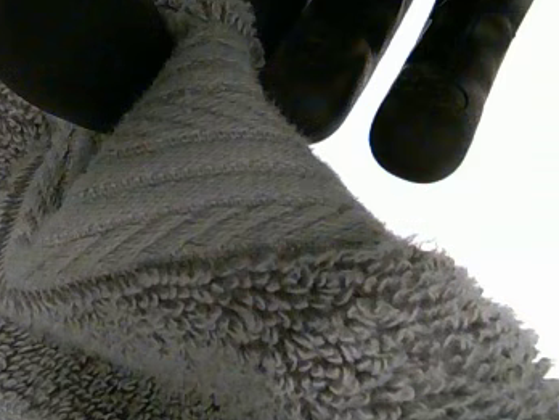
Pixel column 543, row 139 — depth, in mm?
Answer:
About 425 mm.
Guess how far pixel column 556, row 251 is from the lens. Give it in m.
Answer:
I'd say 0.360 m.
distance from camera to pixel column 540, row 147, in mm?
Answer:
It's 416 mm away.
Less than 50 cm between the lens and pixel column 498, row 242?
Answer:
yes
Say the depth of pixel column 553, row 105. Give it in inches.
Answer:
That's 18.0 in.
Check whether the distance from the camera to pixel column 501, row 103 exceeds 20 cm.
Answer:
yes
